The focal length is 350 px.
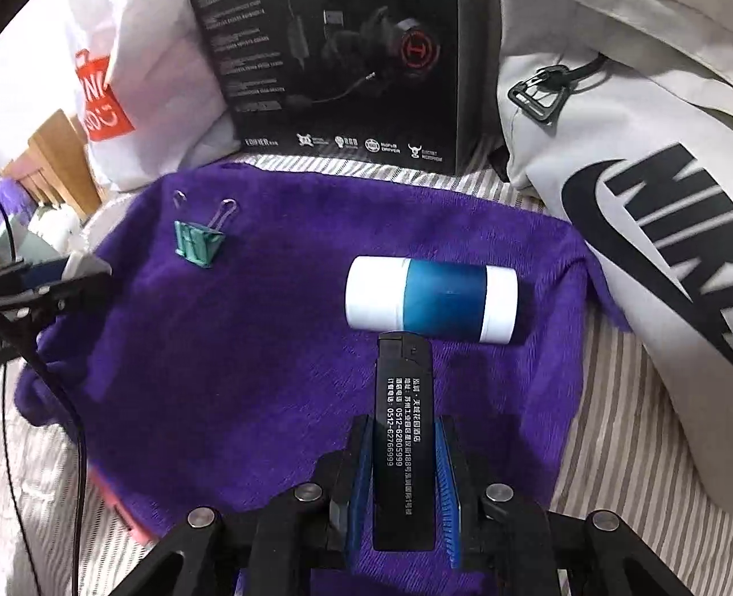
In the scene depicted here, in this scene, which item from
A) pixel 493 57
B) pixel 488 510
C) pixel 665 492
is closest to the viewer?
pixel 488 510

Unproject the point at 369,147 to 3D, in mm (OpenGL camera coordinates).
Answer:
(0, 119, -259)

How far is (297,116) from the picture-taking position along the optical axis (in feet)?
0.855

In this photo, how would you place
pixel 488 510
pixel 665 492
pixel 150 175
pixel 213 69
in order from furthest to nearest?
pixel 150 175 > pixel 213 69 > pixel 665 492 > pixel 488 510

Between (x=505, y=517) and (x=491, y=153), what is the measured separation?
26.9 cm

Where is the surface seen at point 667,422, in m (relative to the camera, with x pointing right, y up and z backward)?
(0.157, -0.062, -0.125)

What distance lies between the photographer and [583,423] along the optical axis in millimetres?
138

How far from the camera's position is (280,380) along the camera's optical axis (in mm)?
173

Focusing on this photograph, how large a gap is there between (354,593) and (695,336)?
0.580 feet

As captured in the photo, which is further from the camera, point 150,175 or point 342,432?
point 150,175

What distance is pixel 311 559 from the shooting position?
0.192 feet

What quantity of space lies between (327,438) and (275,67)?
261mm

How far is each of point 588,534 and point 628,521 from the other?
0.347 ft

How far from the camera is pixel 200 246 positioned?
0.733 feet

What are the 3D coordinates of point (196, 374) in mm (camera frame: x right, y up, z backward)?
(-100, -42, -184)

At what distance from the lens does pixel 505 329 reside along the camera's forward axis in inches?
5.67

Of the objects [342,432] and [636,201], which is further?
[342,432]

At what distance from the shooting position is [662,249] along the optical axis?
104 mm

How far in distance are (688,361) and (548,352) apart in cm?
6.7

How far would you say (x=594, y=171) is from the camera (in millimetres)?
131

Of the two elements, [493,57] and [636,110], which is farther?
[493,57]

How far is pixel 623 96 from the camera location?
4.39 inches
